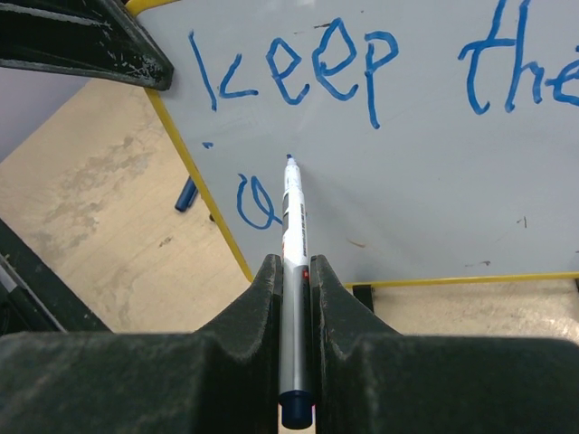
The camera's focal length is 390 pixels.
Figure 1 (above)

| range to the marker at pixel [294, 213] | 16.5 cm |
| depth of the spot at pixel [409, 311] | 28.2 cm |
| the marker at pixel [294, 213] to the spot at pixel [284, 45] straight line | 7.6 cm |
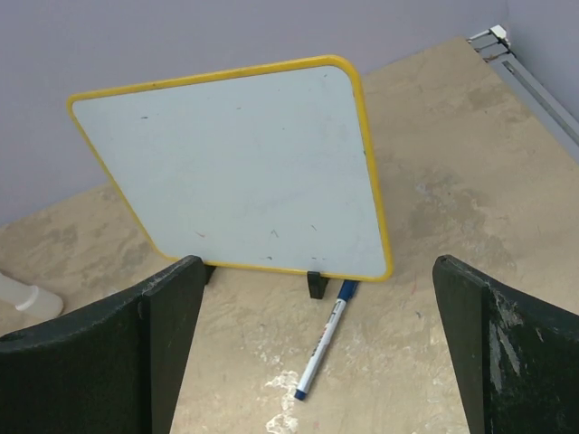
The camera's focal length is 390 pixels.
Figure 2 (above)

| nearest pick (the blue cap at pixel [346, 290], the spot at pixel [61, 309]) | the blue cap at pixel [346, 290] |
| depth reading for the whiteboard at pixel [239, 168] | 35.3 cm |
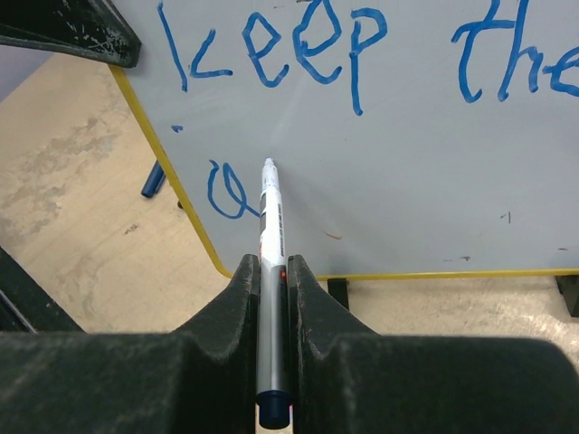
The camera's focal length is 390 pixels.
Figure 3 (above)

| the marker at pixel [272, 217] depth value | 16.5 cm |
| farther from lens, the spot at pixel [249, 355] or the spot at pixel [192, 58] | the spot at pixel [192, 58] |
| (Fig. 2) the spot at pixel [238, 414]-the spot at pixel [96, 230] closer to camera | the spot at pixel [238, 414] |
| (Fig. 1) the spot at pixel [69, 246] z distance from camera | 42.9 cm |
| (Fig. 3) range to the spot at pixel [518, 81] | 16.2 cm |
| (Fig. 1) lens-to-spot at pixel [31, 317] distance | 39.0 cm |
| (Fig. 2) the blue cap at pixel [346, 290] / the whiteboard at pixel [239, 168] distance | 15.8 cm |
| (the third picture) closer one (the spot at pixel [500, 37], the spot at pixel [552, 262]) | the spot at pixel [500, 37] |
